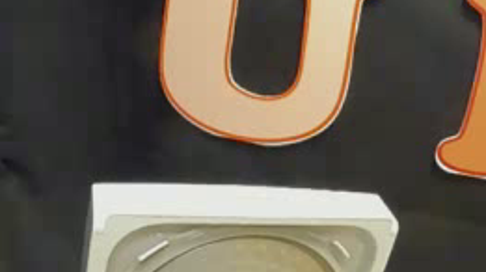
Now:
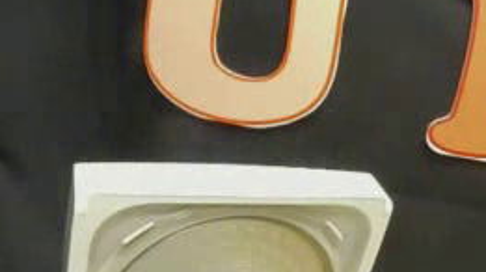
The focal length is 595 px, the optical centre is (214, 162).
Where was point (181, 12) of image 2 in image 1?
[196, 31]
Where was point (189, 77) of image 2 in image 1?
[203, 95]
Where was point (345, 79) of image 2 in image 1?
[356, 98]
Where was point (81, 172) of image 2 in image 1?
[98, 192]
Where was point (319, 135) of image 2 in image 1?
[330, 152]
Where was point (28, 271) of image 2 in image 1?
out of view
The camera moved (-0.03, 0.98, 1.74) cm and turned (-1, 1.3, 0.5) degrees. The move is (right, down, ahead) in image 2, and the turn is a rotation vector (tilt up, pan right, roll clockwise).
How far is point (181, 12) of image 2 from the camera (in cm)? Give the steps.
In image 1: (196, 31)
Lens distortion: too large to triangulate
Depth ~ 73.1 cm
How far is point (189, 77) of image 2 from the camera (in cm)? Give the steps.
In image 1: (203, 95)
Lens distortion: too large to triangulate
Depth ~ 74.7 cm
